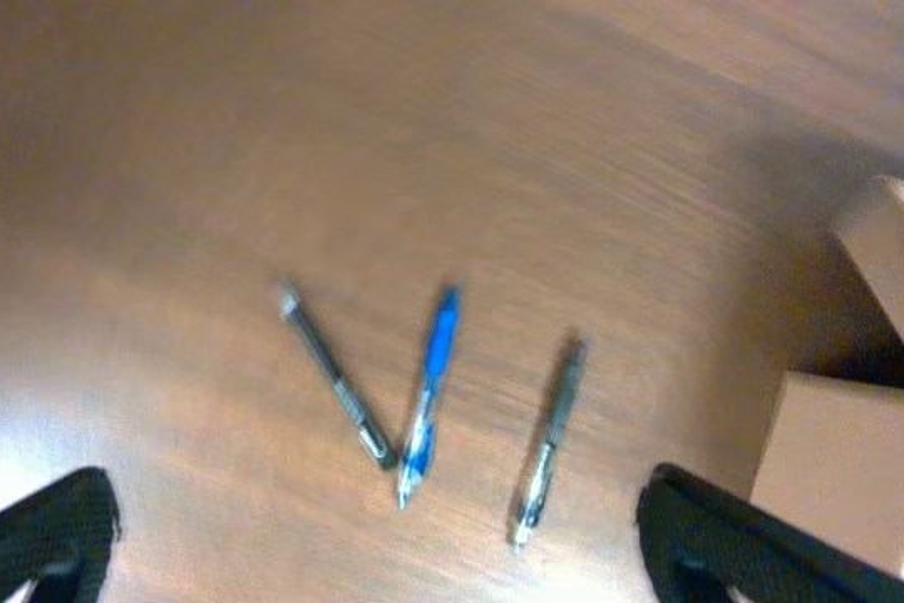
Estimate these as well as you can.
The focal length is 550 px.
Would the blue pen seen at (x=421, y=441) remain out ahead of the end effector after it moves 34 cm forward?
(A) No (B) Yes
A

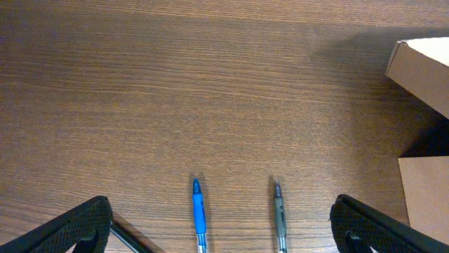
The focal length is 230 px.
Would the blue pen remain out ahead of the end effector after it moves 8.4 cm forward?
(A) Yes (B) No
A

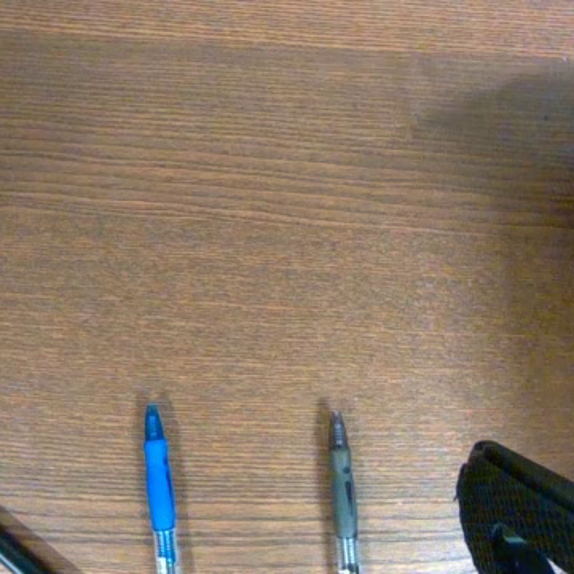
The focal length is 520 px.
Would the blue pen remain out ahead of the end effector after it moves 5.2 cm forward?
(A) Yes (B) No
A

